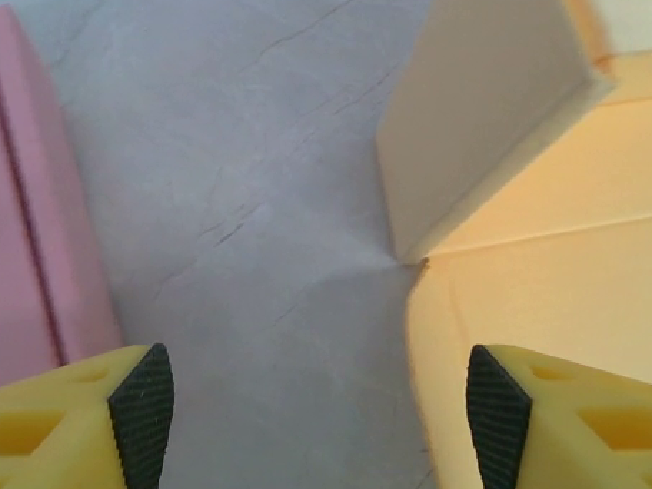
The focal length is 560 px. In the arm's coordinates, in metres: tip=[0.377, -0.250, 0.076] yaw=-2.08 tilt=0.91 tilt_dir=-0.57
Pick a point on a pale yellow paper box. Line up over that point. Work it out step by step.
Pale yellow paper box: pixel (608, 248)
Going straight down, the gripper lands at: (300, 397)
Offset right in the image ~ 0.090 m
Offset up in the image ~ 0.040 m
Image right, in the arm's axes = (cos(yaw), sin(yaw)) = (cos(-2.08), sin(-2.08)) = (-0.487, -0.873)
Image up, in the arm's axes = (-sin(yaw), cos(yaw)) = (0.873, -0.487)
Move = offset right * image right + offset up * image up = 0.090 * (-0.487, -0.873) + 0.040 * (0.873, -0.487) = (-0.009, -0.098) m
Goal = tip + move = (0.377, -0.250) + (-0.009, -0.098) = (0.368, -0.348) m
Distance to move = sqrt((-0.009)**2 + (-0.098)**2) = 0.098 m
Lined up already (within 0.02 m)? 0.098 >= 0.02, so no
